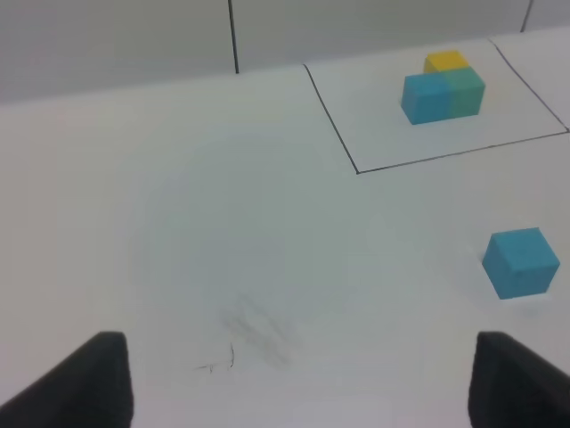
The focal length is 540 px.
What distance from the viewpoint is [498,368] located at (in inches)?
4.10

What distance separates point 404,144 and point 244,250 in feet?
0.74

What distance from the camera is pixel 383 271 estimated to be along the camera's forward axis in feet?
1.51

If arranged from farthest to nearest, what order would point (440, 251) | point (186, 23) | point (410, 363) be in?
point (186, 23) > point (440, 251) > point (410, 363)

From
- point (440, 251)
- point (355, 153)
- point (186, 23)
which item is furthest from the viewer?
point (186, 23)

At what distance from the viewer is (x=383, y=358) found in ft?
1.32

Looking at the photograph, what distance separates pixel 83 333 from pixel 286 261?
17.5 centimetres

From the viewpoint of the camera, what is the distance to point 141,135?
63.4cm

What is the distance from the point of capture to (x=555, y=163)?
550 mm

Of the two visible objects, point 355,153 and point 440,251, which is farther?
point 355,153

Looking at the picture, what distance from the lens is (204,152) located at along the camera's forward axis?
604 millimetres

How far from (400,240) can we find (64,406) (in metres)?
0.42

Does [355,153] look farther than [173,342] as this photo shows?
Yes

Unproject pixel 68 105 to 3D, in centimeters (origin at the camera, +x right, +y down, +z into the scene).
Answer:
(-27.5, -13.4, 69.5)

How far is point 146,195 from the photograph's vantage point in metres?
0.55

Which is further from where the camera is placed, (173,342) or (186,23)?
(186,23)

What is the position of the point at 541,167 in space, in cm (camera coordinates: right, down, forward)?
(25.8, -4.4, 54.7)

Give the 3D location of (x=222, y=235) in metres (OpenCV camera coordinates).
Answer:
(-0.058, 0.023, 0.506)

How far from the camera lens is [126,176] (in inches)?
22.78

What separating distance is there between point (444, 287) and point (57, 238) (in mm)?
354

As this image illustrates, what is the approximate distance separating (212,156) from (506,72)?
38.5 cm

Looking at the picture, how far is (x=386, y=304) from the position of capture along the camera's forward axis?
1.431 ft

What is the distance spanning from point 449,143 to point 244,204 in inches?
9.16
